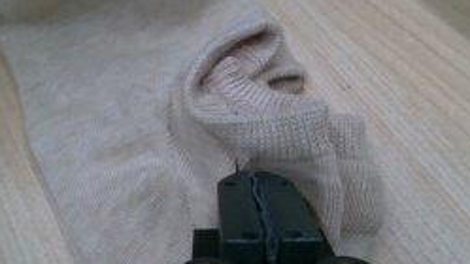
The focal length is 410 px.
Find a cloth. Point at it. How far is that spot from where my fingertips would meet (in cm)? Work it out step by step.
Where the fingertips would meet: pixel (248, 202), depth ≈ 11.2 cm
Cloth: pixel (159, 78), depth ≈ 12.2 cm
Ahead = object depth − fingertip depth = 12.2 − 11.2 = 1.0 cm
Right of the fingertips ≈ -2.6 cm
Down from the fingertips ≈ -3.7 cm
Total distance = √(ahead² + right² + down²) = √(1.0² + (-2.6)² + (-3.7)²) = 4.6 cm
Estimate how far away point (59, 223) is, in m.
0.122
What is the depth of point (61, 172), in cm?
12.8
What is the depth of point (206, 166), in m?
0.100
